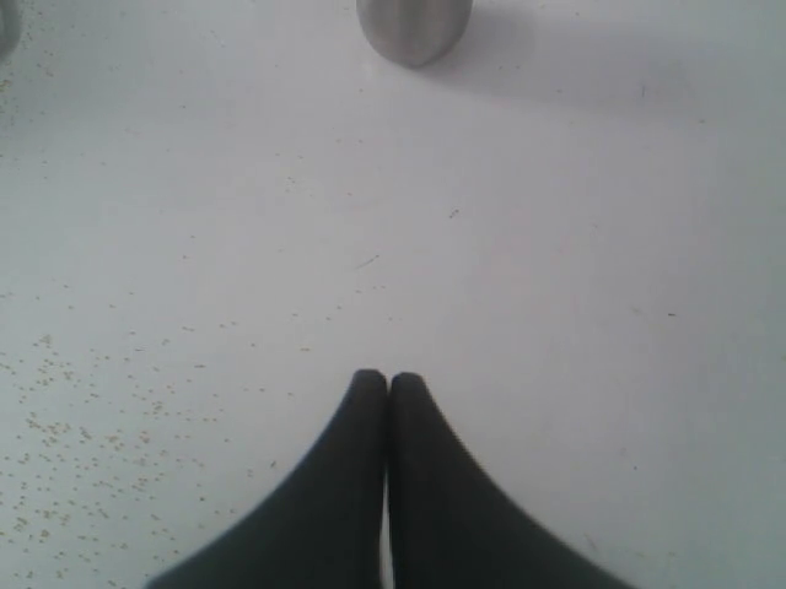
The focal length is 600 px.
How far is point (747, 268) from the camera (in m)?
0.371
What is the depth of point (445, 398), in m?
0.341
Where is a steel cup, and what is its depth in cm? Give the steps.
Position in the image: (413, 27)
Opposite edges: (365, 34), (462, 34)
Apparent size = 462 - 365 = 97 px
Actual size ≈ 6.3 cm
Distance = focal length * actual size / apparent size = 600 * 6.3 / 97 = 39.0 cm
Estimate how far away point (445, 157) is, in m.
0.394
